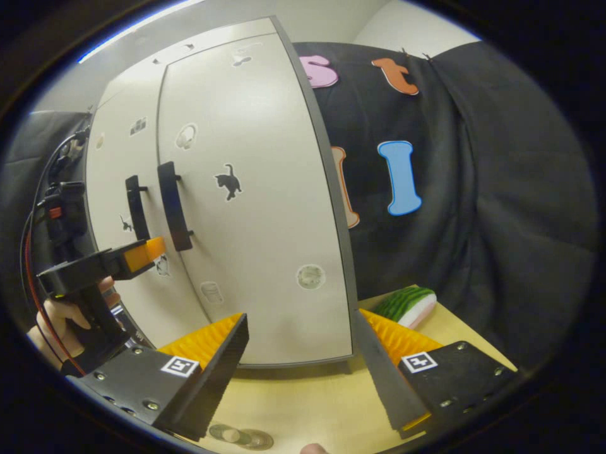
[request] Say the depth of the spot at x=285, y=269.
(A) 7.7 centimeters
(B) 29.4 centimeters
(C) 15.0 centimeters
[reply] (B)
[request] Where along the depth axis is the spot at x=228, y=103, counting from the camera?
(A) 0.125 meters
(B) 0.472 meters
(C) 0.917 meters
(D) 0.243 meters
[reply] (D)
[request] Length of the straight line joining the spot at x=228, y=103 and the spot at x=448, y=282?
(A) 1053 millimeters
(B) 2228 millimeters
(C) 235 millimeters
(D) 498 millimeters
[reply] (A)
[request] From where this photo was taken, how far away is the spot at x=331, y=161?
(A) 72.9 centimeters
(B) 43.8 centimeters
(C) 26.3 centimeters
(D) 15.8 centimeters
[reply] (C)
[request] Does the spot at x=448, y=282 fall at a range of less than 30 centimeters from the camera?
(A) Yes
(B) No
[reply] (B)
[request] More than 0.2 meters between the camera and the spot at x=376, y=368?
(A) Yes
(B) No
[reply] (B)
